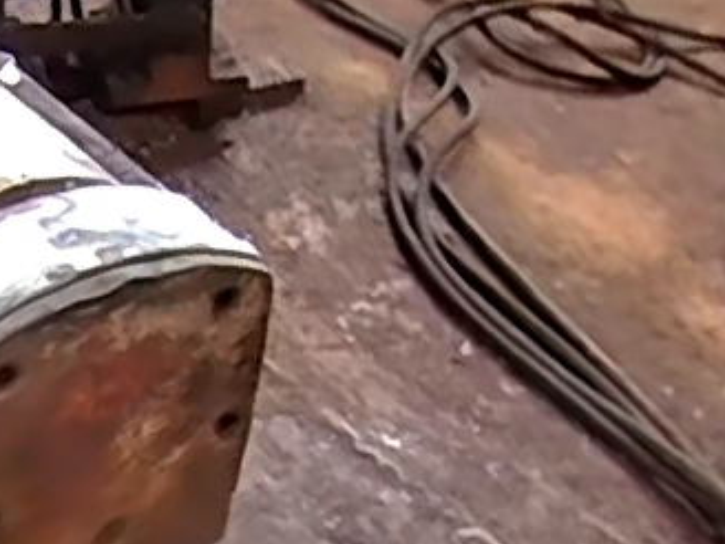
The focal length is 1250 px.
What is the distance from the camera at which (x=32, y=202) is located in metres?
0.522

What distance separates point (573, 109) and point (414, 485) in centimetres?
99.1

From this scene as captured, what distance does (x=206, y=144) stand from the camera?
168.3cm

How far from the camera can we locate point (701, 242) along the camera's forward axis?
1704mm

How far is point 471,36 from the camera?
2119 millimetres

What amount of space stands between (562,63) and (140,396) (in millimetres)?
1715

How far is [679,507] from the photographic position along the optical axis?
48.90 inches

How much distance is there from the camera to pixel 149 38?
158.0 cm

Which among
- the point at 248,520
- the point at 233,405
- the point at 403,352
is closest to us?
the point at 233,405

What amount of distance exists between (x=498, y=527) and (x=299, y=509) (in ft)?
0.598

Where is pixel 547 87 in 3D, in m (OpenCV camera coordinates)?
(0.290, -0.293, 2.054)

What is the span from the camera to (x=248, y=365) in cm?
56.5

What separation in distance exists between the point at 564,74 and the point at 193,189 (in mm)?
797

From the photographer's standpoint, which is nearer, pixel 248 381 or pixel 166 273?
pixel 166 273

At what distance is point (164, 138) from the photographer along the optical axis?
5.225 feet

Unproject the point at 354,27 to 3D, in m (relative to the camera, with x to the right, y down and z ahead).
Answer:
(-0.016, -0.407, 2.114)

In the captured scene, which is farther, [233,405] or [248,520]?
[248,520]

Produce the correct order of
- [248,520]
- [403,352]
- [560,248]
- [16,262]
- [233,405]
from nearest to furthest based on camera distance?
[16,262]
[233,405]
[248,520]
[403,352]
[560,248]

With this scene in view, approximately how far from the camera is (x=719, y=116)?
214.6 centimetres

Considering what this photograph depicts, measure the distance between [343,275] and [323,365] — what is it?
0.180 metres

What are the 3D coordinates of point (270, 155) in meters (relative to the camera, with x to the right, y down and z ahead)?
(-0.124, -0.155, 1.676)

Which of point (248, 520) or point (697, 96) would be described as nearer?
point (248, 520)

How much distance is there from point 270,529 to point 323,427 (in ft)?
0.514
